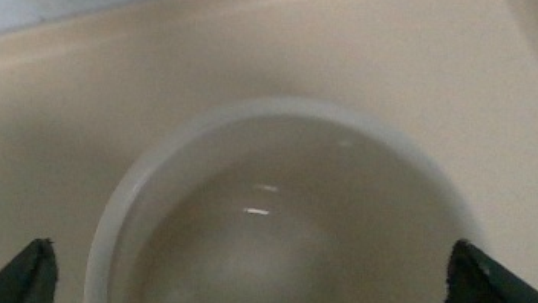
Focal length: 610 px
What move in the gripper's own frame would carry the fingertips to the mug at x=283, y=299? Measure in millimeters. Shift 26 millimetres right, 91 millimetres down and 73 millimetres forward.
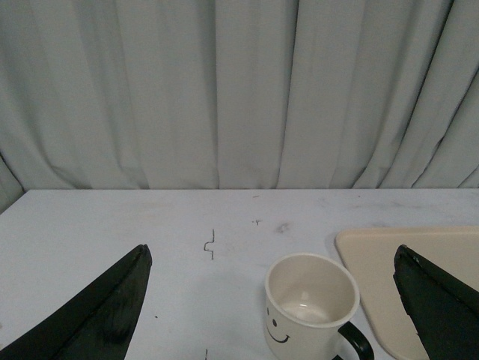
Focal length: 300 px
What move in the gripper's own frame would carry the fingertips to the mug at x=310, y=307? Measure in millimeters. Shift 82 millimetres right, 257 millimetres down and 173 millimetres forward.
